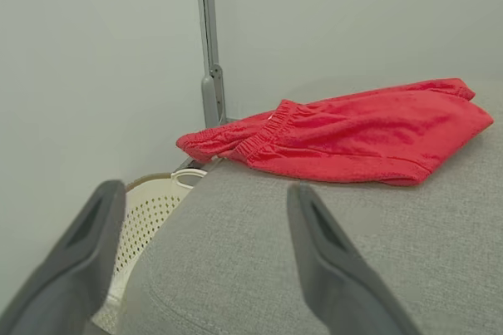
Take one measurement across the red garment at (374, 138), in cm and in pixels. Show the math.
Real size: about 27.6 cm
Edges: (203, 162), (491, 123)
Apparent size = sqrt((491 - 203)^2 + (162 - 123)^2) = 291 px
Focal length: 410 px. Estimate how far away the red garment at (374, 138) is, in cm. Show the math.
Distance from the camera = focal length * real size / apparent size = 410 * 27.6 / 291 = 38.9 cm
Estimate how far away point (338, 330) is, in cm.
7.7
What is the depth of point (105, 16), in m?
0.666
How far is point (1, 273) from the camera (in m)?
0.574
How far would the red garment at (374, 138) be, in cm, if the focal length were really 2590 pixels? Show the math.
Distance from the camera = focal length * real size / apparent size = 2590 * 27.6 / 291 = 245.6 cm
